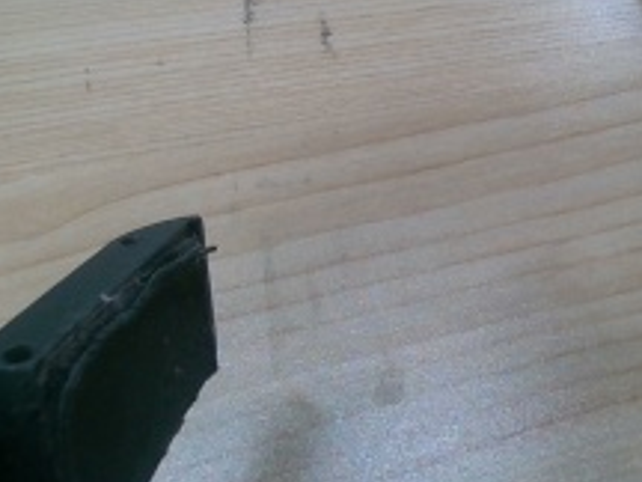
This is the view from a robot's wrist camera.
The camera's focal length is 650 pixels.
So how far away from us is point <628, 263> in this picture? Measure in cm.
13.2 centimeters

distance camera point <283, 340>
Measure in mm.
135 millimeters

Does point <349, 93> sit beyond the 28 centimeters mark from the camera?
no

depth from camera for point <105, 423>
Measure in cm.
7.3 centimeters

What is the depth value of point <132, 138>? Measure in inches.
6.6 inches

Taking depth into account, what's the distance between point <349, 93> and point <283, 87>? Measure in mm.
17 millimeters

